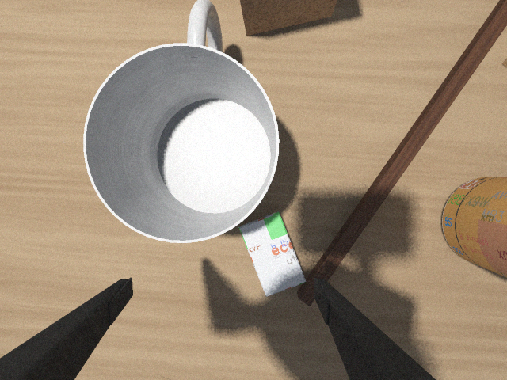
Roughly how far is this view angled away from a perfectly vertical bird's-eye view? 4°.
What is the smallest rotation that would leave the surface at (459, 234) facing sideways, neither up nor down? 0°.
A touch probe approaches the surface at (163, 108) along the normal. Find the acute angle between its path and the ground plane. 4°.
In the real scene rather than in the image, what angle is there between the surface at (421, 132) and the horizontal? 1°.
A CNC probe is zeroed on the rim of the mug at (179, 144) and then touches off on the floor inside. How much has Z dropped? 9 centimetres.
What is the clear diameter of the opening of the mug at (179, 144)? 10 centimetres.
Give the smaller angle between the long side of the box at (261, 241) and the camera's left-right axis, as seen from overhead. 68°.
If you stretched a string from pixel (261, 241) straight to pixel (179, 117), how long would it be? 11 centimetres.
